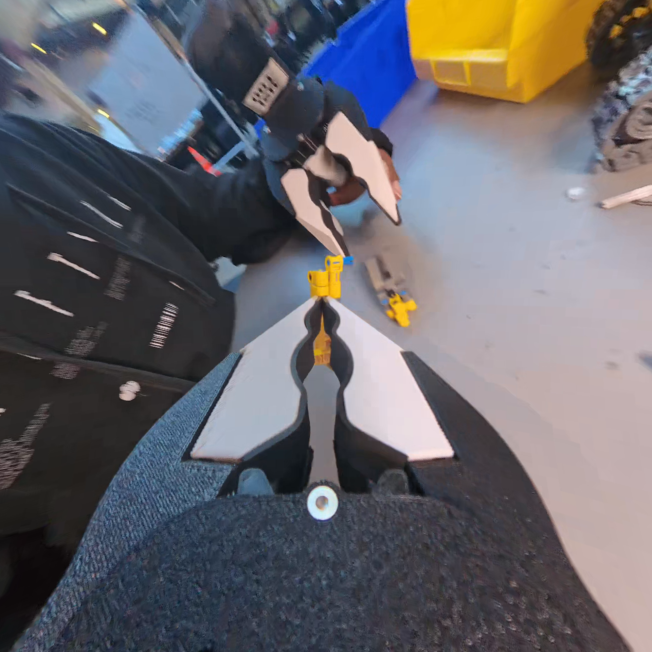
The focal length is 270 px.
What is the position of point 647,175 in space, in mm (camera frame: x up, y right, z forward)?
(94, 200, 170)

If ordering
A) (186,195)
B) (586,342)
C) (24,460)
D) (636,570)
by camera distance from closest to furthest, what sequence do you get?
1. (636,570)
2. (586,342)
3. (24,460)
4. (186,195)

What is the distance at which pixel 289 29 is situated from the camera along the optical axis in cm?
363.4

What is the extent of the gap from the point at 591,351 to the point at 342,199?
9.79 inches

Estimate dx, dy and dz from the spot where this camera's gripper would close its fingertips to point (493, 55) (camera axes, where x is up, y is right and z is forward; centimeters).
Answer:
(23.6, 15.4, 10.0)

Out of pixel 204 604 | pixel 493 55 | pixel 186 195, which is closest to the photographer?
pixel 204 604

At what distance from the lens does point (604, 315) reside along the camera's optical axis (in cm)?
14.5

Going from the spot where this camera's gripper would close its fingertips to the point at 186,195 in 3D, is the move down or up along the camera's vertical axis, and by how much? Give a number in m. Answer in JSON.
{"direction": "up", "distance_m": 0.178}

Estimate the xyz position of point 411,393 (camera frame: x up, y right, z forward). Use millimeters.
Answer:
(-20, 25, 80)

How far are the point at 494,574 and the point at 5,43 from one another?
626.5 centimetres

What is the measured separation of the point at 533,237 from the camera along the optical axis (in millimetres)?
192

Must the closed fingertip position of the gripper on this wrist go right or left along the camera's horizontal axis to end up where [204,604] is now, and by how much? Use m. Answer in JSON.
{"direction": "left", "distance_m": 0.018}

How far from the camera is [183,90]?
2328 millimetres

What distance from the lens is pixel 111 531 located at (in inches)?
2.00

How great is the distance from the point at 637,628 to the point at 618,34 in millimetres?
372

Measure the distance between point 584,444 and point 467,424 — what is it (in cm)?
10.1

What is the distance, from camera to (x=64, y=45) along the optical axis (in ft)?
12.398

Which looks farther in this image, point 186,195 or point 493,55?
point 186,195

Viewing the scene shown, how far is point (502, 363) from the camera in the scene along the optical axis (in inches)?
6.37

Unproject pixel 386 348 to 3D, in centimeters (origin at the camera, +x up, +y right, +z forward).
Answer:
(-0.8, 2.2, 9.7)

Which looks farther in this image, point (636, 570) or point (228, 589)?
point (636, 570)

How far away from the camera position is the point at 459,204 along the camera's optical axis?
25.2 cm

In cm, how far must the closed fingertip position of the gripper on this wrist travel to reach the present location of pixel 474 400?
10.5

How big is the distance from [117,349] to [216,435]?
0.245 meters

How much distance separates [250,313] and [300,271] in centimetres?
9.0

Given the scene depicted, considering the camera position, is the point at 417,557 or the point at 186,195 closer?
the point at 417,557

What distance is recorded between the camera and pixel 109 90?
230.0cm
